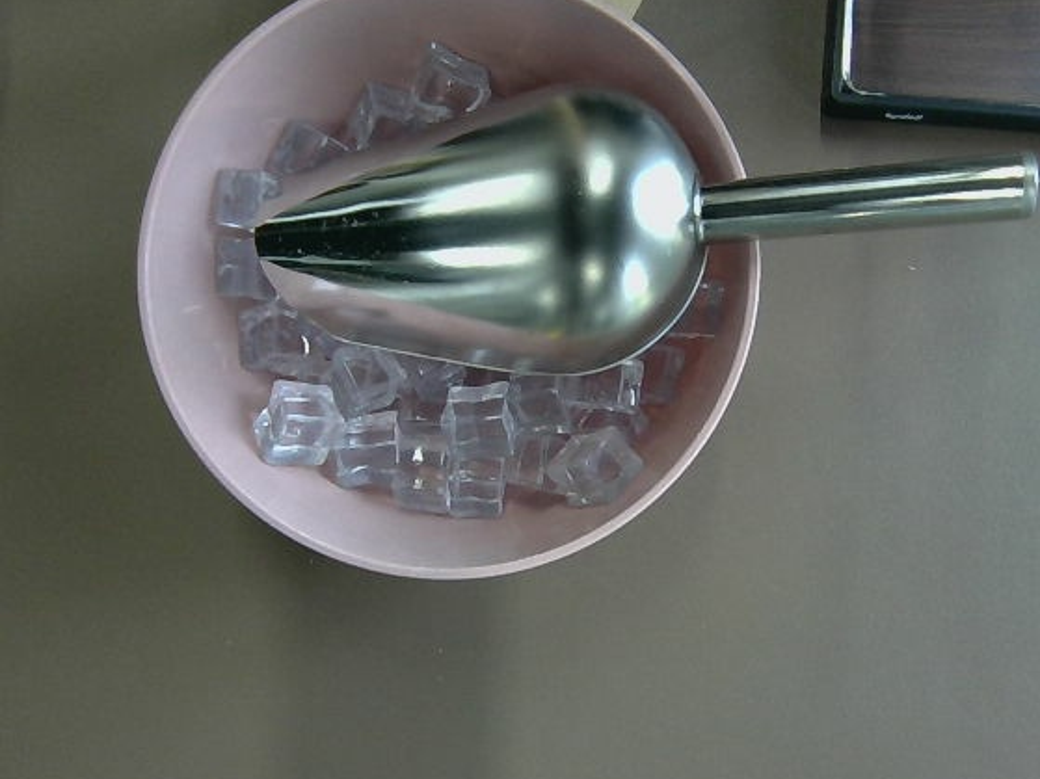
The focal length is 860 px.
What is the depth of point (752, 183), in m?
0.260
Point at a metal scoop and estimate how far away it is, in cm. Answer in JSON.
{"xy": [531, 240], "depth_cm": 26.4}
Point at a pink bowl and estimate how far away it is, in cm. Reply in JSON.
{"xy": [304, 64], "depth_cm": 29.8}
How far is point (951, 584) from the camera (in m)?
0.371
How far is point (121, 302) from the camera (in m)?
0.375
